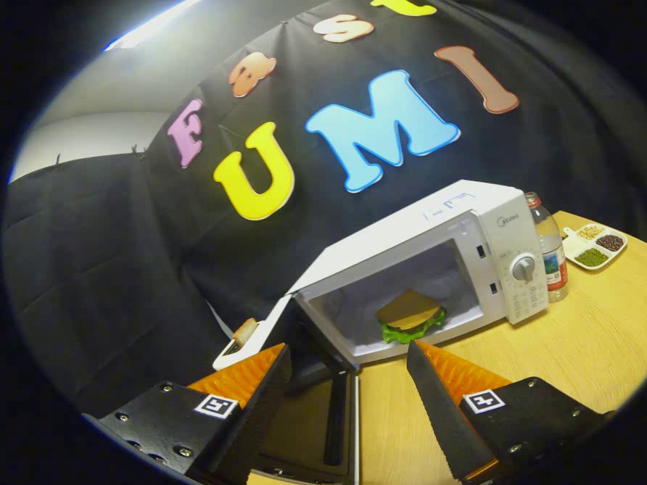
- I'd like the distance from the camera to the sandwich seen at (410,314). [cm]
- 38.9 cm
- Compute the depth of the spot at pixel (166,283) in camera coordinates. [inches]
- 32.8 in
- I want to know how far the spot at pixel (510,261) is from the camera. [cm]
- 24.0 cm
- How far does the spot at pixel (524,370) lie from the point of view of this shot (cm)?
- 18.8 cm
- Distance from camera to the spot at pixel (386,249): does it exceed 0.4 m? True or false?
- False
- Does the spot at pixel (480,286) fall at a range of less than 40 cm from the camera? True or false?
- True
